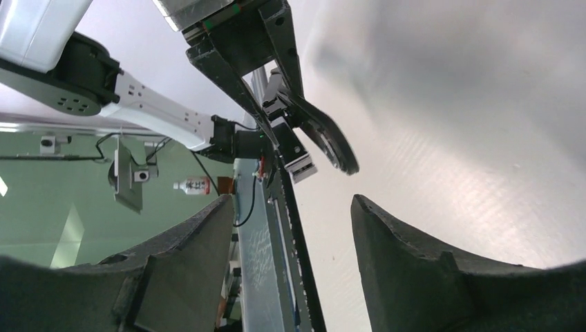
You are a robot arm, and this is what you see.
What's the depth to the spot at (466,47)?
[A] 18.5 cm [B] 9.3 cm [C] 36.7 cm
[A] 18.5 cm
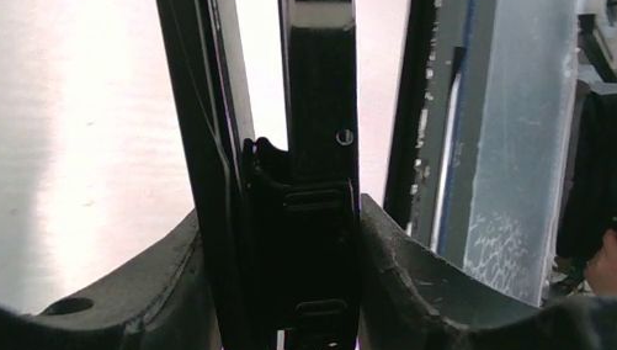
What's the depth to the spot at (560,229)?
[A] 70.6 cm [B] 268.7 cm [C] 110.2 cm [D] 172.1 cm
[C] 110.2 cm
